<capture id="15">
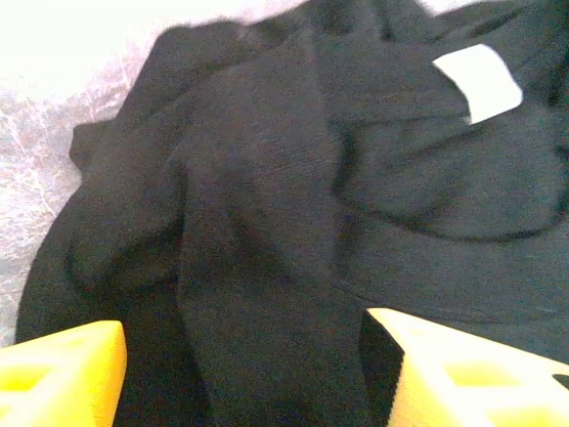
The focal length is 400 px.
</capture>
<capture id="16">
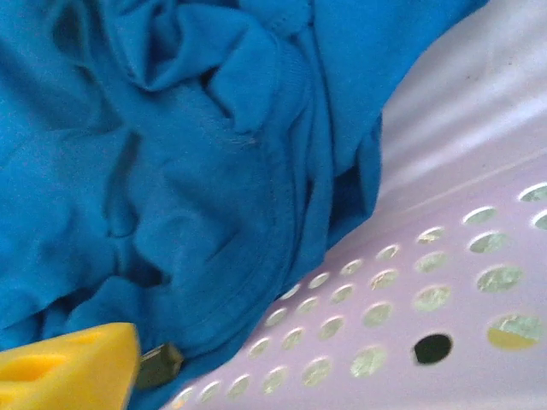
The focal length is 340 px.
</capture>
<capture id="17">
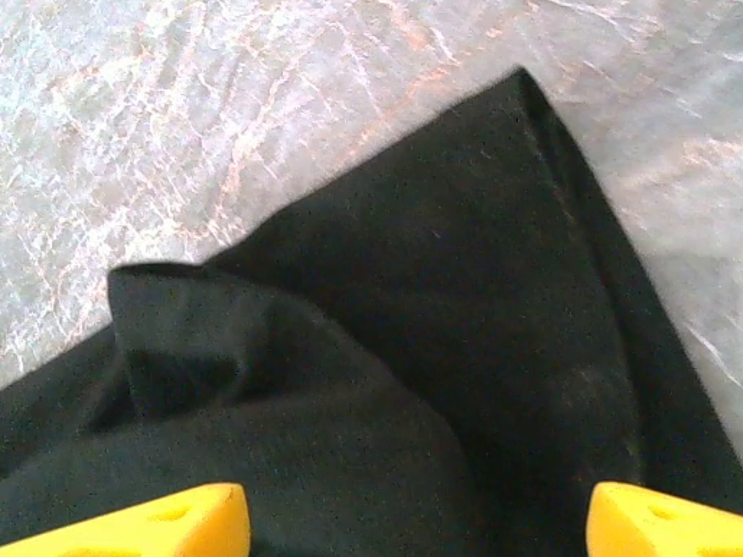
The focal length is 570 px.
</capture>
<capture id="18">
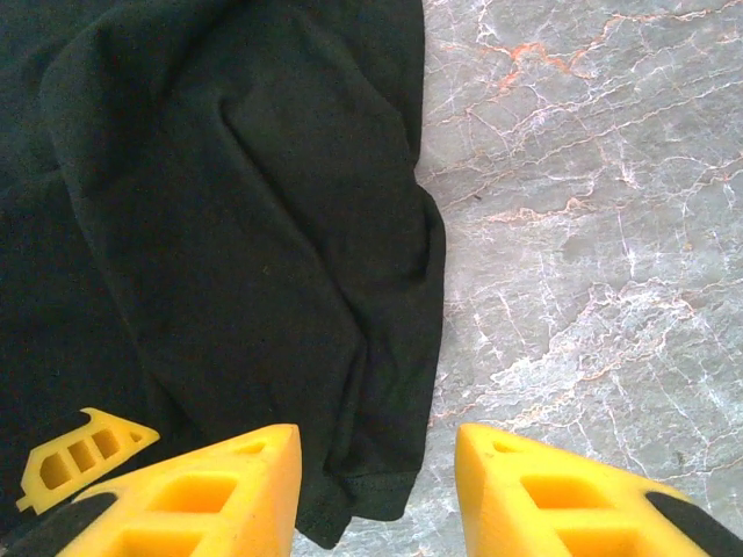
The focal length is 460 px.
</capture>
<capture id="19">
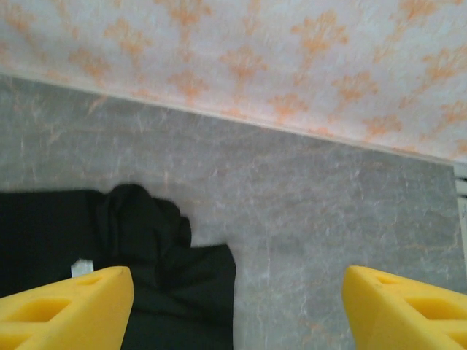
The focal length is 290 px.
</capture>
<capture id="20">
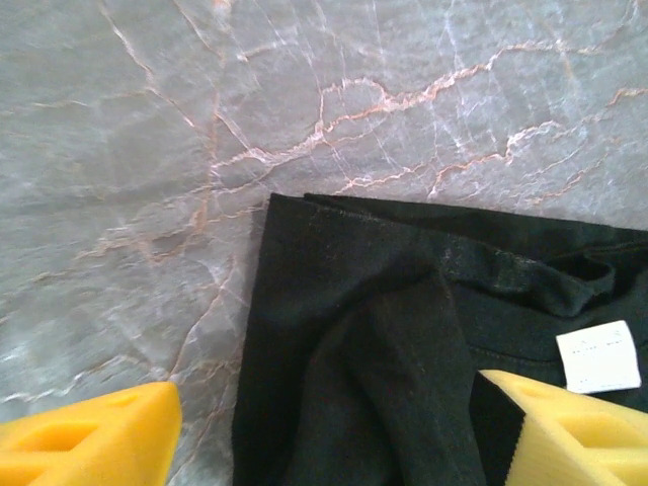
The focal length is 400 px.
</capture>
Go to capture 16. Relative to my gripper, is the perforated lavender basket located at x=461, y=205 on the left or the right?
right
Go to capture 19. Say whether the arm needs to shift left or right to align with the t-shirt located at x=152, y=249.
left
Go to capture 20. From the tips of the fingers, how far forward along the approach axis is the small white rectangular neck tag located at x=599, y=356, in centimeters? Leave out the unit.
5.4
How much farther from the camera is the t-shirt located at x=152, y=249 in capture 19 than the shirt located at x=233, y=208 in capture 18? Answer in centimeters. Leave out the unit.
8.7
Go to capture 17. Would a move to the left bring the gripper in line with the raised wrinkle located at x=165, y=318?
Yep.
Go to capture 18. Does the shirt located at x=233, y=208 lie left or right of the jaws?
left
